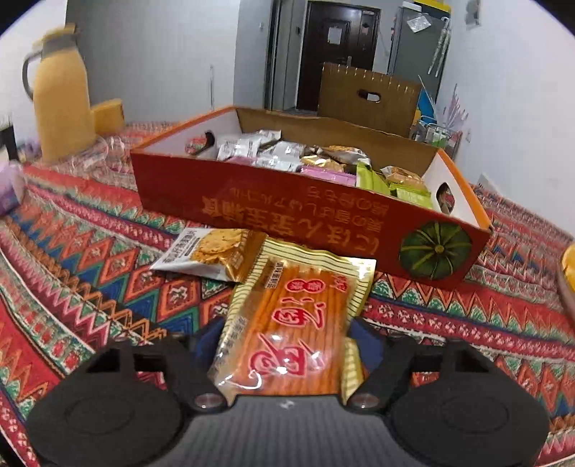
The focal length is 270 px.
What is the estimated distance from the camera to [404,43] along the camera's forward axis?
5.917 ft

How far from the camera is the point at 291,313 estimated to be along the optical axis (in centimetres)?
15.4

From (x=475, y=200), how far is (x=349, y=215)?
128 millimetres

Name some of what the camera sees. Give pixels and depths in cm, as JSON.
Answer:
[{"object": "patterned cloth", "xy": [90, 269], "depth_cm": 18.8}, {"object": "red box", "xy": [287, 211], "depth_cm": 20.6}, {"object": "cracker packet", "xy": [211, 252], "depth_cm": 19.9}, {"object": "orange-and-yellow snack packet", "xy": [298, 323], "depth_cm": 14.6}]

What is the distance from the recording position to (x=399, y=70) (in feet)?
6.651

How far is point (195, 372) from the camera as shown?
2.67 inches

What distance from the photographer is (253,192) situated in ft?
0.667

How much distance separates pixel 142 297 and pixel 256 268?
9.0 cm

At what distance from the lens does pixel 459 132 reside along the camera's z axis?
4.698 feet

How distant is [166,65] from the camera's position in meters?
2.144

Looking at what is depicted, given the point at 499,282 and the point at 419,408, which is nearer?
the point at 419,408

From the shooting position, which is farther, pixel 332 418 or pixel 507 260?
pixel 507 260

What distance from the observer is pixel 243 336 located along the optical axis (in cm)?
13.0

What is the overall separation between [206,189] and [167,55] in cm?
312.6

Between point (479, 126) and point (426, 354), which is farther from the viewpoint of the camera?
point (479, 126)

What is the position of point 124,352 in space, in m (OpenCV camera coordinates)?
(-0.054, 0.031, 0.072)

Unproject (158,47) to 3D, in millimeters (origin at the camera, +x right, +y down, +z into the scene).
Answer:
(-1461, -2374, 1996)

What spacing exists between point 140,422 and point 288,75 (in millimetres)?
4520
